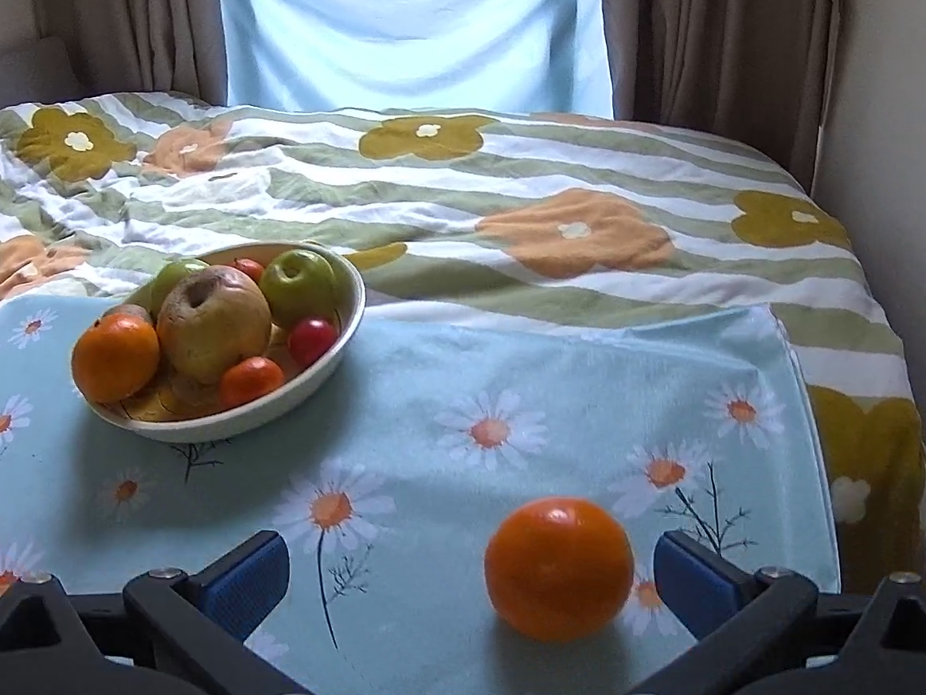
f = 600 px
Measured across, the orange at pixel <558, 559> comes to 59 mm.
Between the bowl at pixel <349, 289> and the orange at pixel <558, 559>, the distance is 232 mm.
